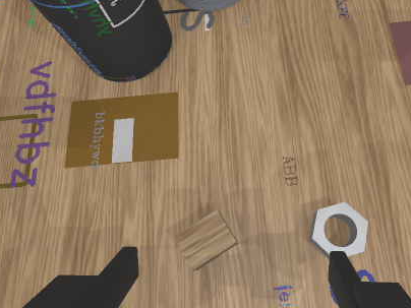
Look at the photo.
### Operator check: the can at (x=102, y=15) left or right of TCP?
left

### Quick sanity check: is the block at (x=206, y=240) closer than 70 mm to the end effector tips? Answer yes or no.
yes

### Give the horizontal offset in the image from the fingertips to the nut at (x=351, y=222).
right: 74 mm

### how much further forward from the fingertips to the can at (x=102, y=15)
44 mm

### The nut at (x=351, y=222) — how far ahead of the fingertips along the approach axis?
33 mm

